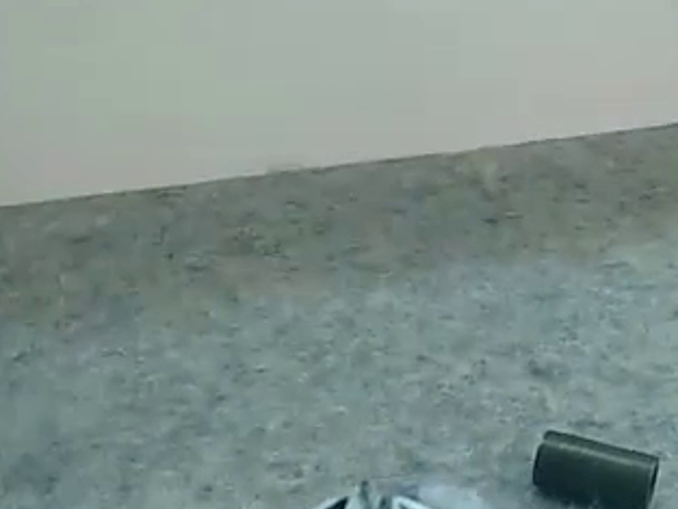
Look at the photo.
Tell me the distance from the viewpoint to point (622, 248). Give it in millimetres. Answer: 399 millimetres
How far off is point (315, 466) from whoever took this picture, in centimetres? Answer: 30.6 centimetres
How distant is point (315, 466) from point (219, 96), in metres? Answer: 0.213 metres
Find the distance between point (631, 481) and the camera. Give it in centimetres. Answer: 27.0 centimetres
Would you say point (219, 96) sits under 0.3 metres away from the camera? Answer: No
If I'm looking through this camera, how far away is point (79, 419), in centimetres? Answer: 33.9 centimetres
